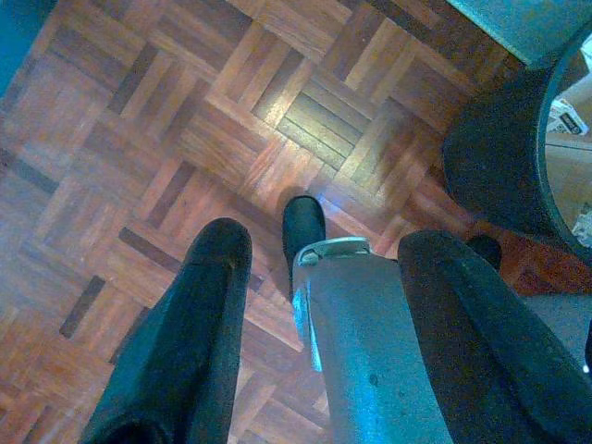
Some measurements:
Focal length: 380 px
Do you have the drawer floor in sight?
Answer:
No
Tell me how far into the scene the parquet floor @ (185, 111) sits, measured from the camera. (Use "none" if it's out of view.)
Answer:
621 mm
